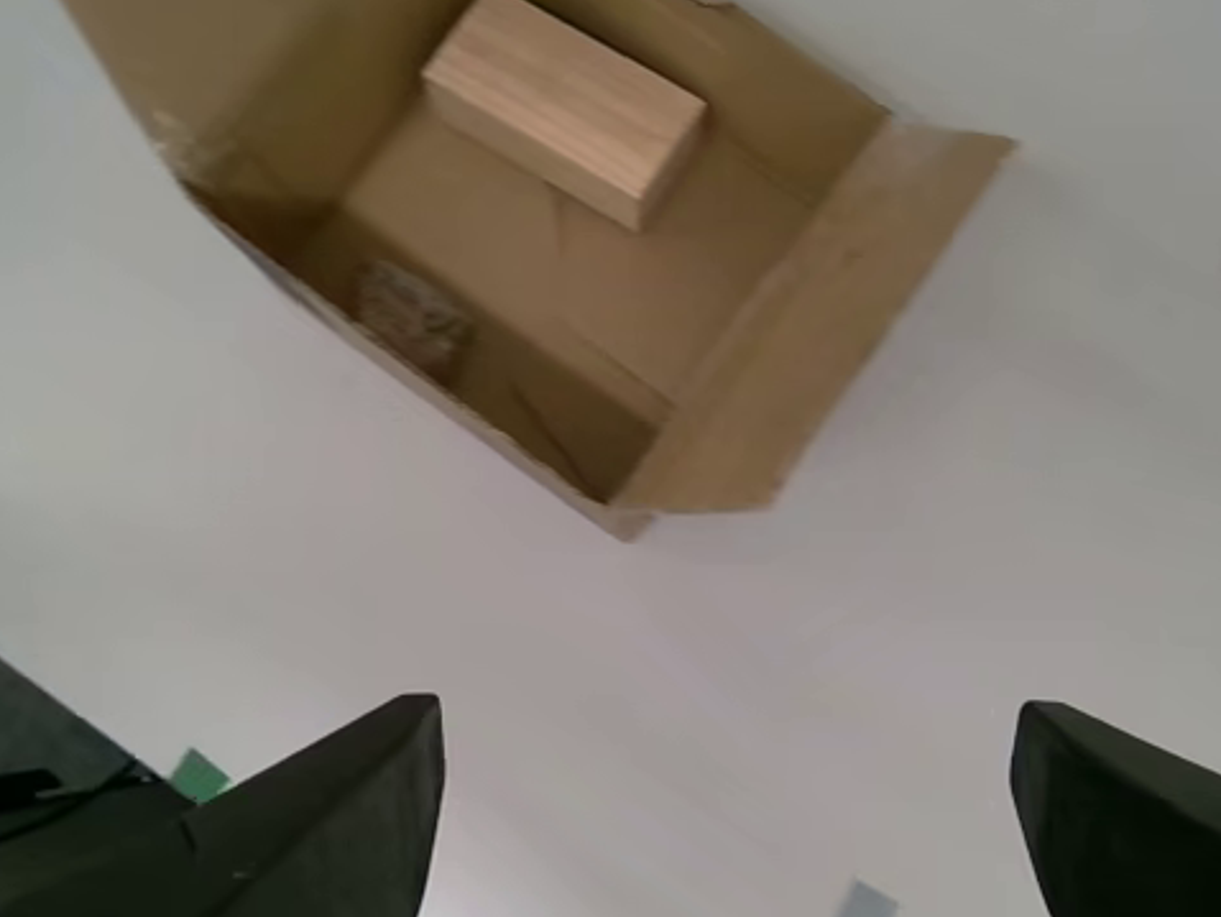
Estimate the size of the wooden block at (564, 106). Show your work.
Actual size ≈ 12.9 cm
Opposite edges: (448, 39), (676, 171)
Size in pixels = √((676 - 448)² + (171 - 39)²) = 263 px
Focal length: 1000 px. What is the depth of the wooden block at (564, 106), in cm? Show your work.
Depth = focal length · actual size / size in pixels = 1000 · 12.9 / 263 = 49.0 cm
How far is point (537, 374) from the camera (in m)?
0.501
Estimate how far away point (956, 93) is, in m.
0.513
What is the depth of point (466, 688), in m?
0.487
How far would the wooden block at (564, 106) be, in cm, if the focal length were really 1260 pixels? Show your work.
Depth = focal length · actual size / size in pixels = 1260 · 12.9 / 263 = 61.8 cm
